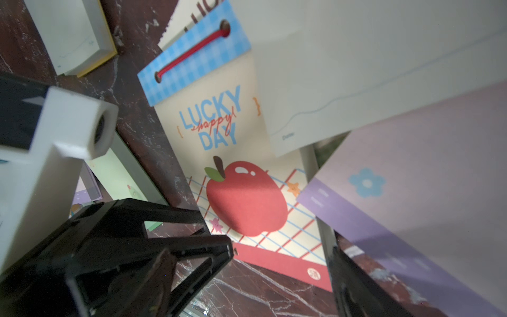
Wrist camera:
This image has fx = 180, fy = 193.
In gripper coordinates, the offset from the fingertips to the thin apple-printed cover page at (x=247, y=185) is 0.2 cm to the left, 2.6 cm up and 2.4 cm forward.
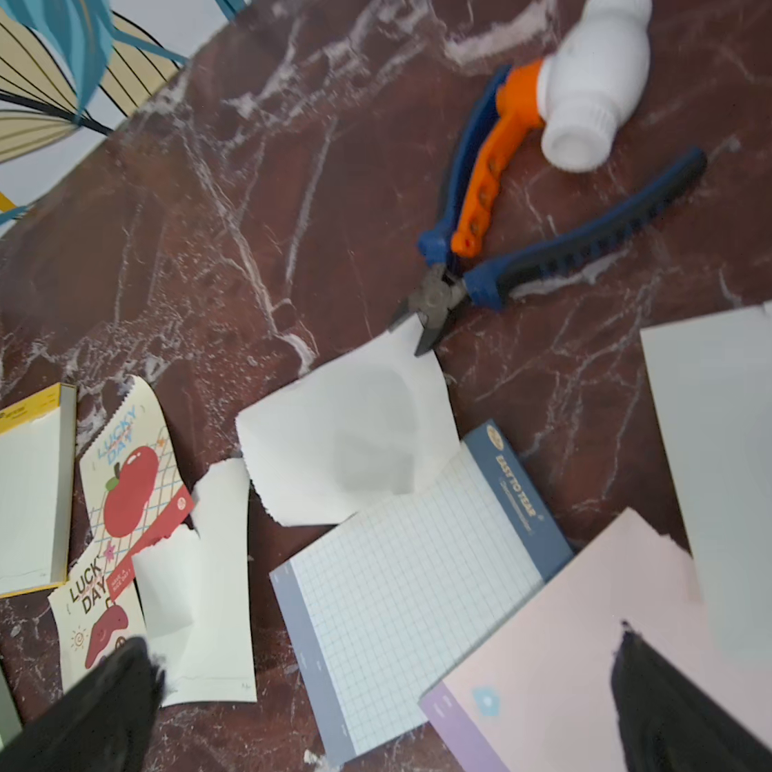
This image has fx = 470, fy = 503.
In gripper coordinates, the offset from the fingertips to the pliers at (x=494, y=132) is 5.7 cm to the right, 9.3 cm up and 20.8 cm forward.
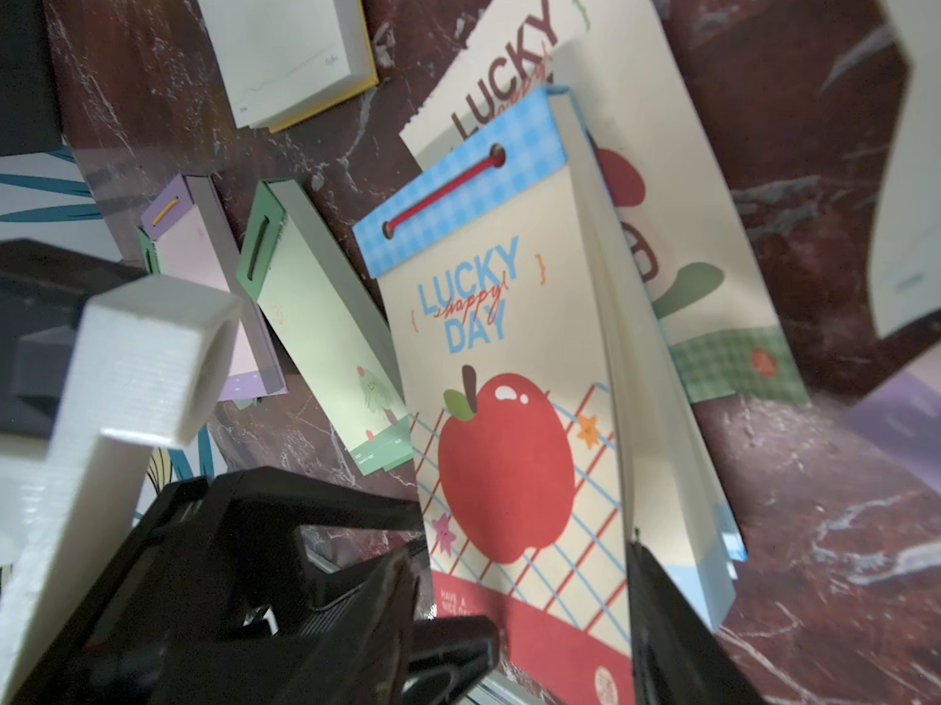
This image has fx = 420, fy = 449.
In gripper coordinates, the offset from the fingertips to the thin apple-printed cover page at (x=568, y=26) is 1.3 cm to the right, 10.5 cm up and 6.8 cm forward.
